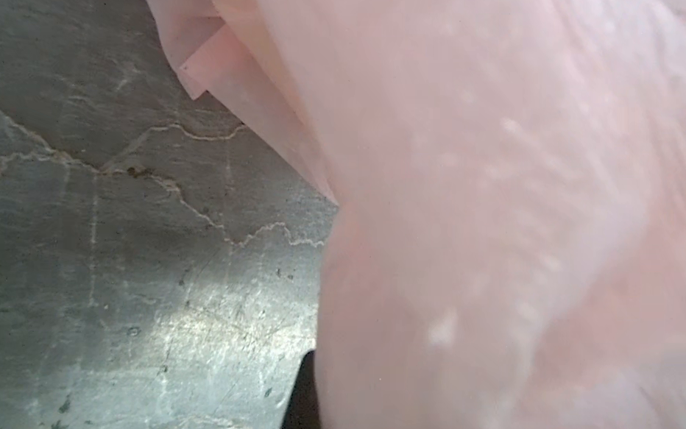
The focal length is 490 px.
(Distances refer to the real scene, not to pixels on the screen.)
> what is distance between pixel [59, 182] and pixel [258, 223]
approx. 51 millimeters
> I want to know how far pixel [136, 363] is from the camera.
approx. 135 millimeters
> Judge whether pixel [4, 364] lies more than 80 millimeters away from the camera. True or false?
true
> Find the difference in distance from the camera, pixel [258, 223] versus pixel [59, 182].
approx. 26 millimeters
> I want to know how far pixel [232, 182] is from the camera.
approx. 135 millimeters
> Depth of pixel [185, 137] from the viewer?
approx. 125 millimeters
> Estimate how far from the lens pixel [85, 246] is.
approx. 122 millimeters
